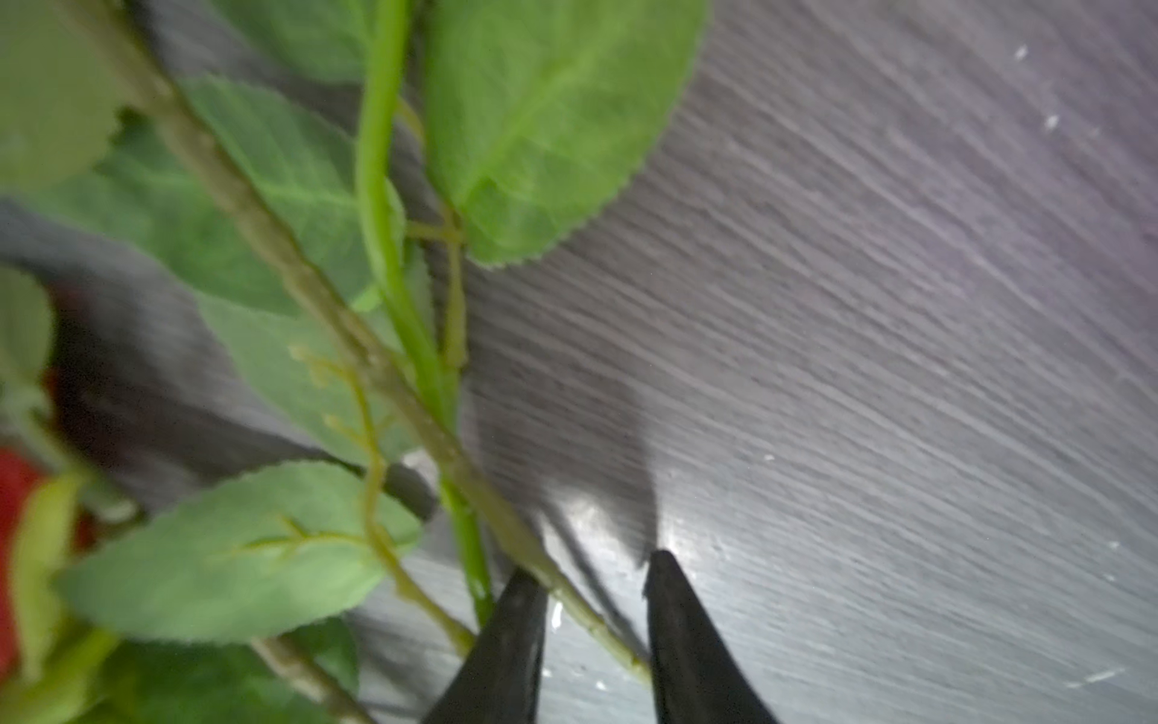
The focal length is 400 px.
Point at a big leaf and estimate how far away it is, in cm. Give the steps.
Location: (255, 559)
Endpoints: (198, 495), (242, 641)
Span in the image = sqrt((242 - 198)^2 + (641 - 495)^2) = 152 px
True span ≈ 2.8 cm
Distance from the camera = focal length * true span / span in the image = 400 * 2.8 / 152 = 7.4 cm
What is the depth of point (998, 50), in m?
0.074
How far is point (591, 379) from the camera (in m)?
0.083
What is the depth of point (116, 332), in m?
0.069
